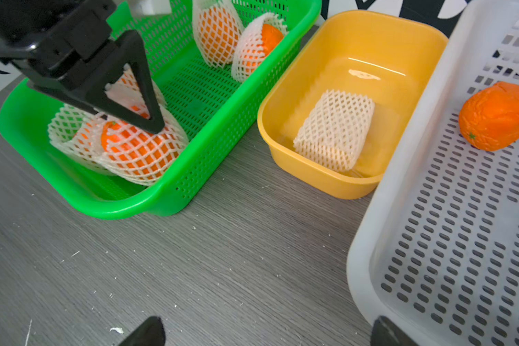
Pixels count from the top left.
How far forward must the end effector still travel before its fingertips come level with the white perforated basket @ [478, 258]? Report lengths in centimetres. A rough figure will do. roughly 12 centimetres
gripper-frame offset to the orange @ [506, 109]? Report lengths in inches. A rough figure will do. right 9 inches, up 2 inches and forward 7 inches
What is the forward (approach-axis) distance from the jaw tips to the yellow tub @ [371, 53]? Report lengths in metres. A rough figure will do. roughly 0.35 metres
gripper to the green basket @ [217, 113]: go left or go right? left
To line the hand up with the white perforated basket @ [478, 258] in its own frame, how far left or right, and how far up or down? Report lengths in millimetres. right 211 millimetres and down 70 millimetres
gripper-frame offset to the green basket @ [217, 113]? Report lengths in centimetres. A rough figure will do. left 5 centimetres, up 5 centimetres and forward 17 centimetres
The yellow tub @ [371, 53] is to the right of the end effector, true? yes
